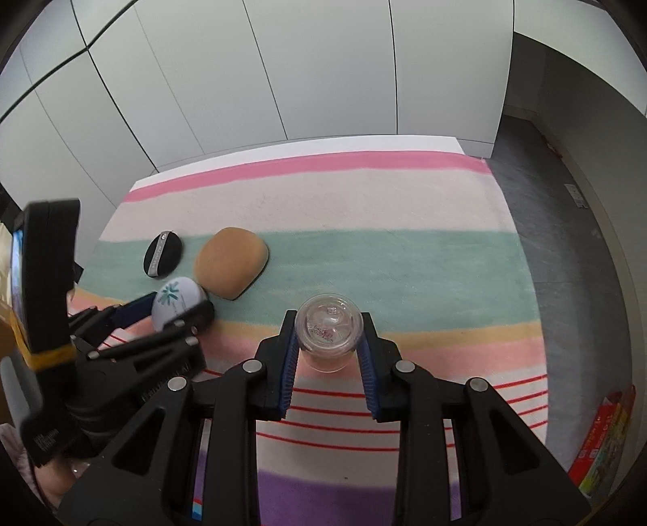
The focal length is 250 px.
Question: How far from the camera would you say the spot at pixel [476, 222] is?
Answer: 19.0 cm

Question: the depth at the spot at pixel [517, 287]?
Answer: 15.3 cm

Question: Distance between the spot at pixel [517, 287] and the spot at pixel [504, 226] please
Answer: 6.1 cm

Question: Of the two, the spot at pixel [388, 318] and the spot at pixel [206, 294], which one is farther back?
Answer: the spot at pixel [206, 294]

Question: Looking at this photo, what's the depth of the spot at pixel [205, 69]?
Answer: 70.0 cm

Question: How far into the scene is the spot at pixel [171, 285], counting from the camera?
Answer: 18.3 cm

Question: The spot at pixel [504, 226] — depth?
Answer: 18.3 cm

